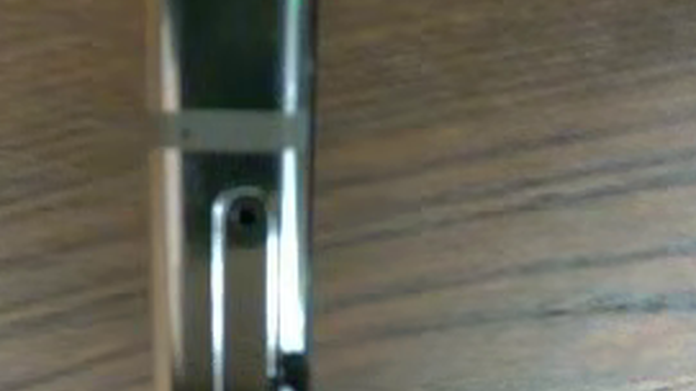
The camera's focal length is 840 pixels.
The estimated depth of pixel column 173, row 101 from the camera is 2.4 inches.
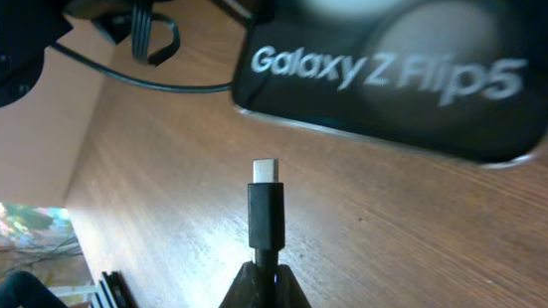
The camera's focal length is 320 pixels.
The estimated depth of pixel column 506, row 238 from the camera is 6.4 inches.
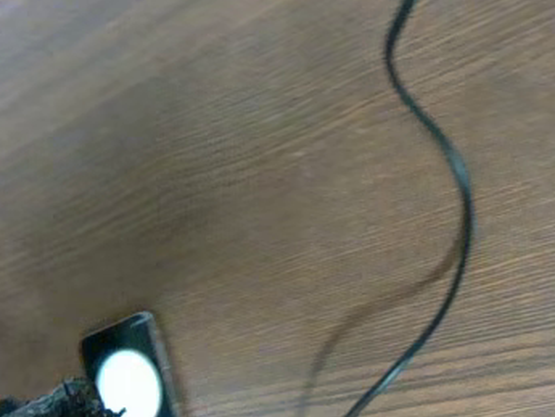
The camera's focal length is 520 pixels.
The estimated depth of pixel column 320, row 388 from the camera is 12.3 inches.
